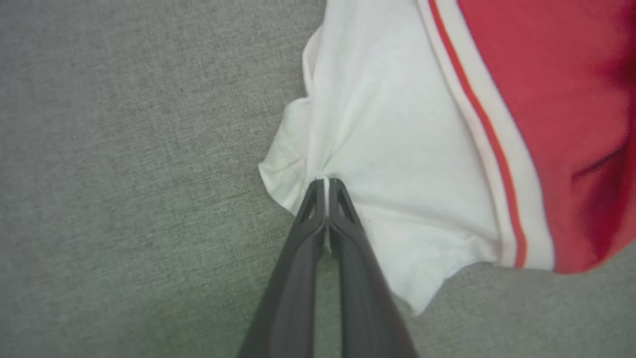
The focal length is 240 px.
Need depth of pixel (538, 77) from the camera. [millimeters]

That's 104 millimeters.

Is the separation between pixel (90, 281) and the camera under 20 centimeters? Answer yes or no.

yes

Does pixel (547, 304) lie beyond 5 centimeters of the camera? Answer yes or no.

yes

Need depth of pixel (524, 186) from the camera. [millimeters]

About 99 millimeters from the camera.

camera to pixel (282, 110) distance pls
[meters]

Close to 0.097 meters.

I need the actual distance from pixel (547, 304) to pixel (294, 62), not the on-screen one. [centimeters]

About 15.6 centimeters.

